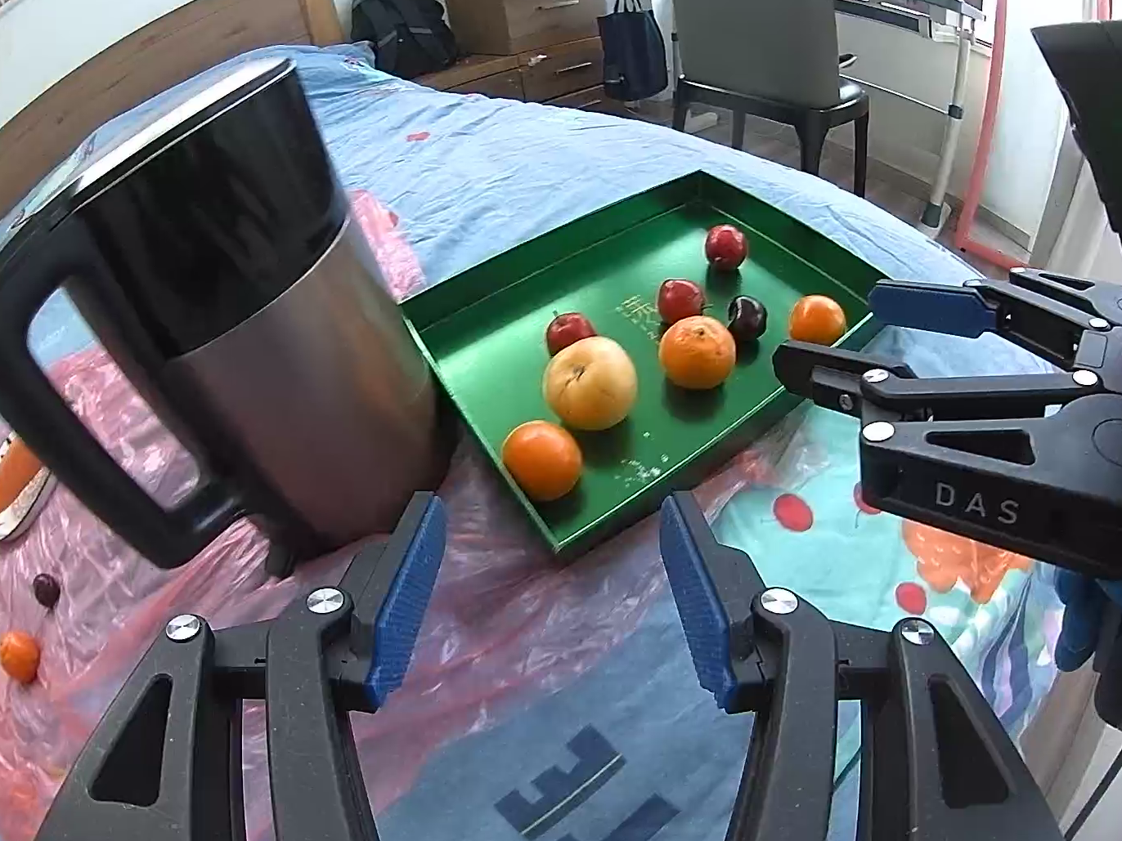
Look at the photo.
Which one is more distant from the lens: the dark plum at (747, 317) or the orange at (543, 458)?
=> That's the dark plum.
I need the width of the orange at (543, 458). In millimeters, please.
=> Somewhere near 37 mm.
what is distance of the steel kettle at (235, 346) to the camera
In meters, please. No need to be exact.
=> Somewhere near 0.16 m.
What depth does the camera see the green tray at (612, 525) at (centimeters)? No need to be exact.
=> 23 cm, roughly.
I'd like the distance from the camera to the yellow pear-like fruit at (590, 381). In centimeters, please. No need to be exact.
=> Looks like 26 cm.
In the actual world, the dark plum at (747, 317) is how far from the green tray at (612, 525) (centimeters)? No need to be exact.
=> I'd say 16 cm.
